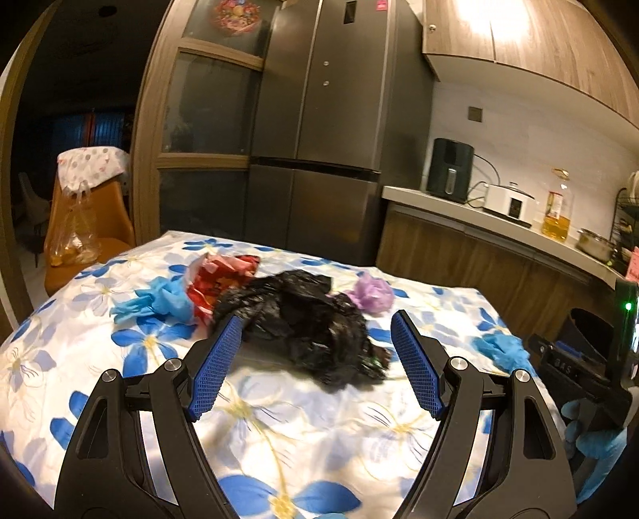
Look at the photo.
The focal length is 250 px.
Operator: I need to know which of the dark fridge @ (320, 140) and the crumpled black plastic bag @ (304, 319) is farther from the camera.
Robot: The dark fridge, I'd say.
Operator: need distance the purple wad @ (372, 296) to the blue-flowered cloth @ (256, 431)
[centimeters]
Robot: I get 22.4cm.
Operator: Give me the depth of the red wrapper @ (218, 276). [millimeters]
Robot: The red wrapper @ (218, 276) sits about 220mm away.
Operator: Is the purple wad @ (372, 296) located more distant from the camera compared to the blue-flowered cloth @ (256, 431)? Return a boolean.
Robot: True
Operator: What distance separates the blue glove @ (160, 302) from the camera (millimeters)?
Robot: Roughly 221mm from the viewpoint.
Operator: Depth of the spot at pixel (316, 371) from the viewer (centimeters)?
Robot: Roughly 20.8cm from the viewpoint.
